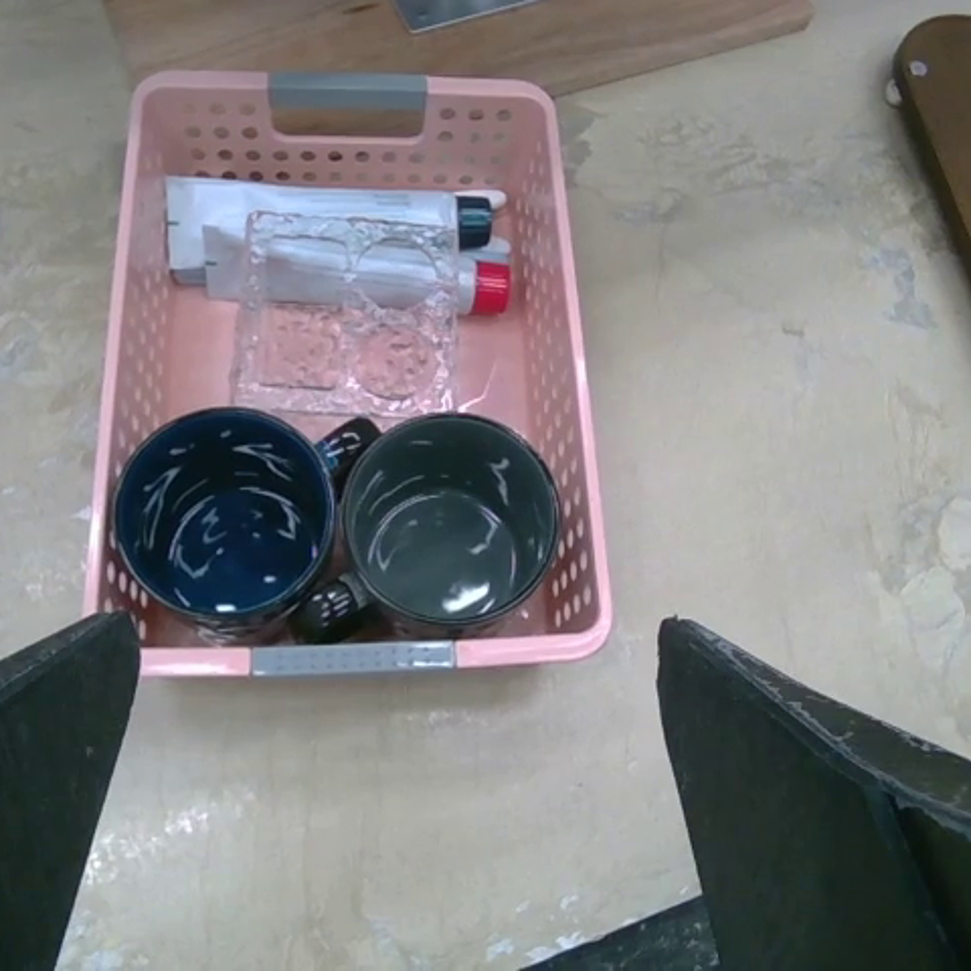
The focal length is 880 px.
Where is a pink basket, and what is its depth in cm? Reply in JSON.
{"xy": [203, 132], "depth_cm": 45.3}
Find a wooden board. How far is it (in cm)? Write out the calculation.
Position in the image: (567, 45)
Endpoints: (122, 47), (733, 47)
Apparent size = 733 - 122 = 611 px
Real size ≈ 39.1 cm
Distance from the camera = focal length × real size / apparent size = 880 × 39.1 / 611 = 56.3 cm
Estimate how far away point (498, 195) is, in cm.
49.7
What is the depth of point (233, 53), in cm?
53.0
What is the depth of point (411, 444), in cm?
37.6
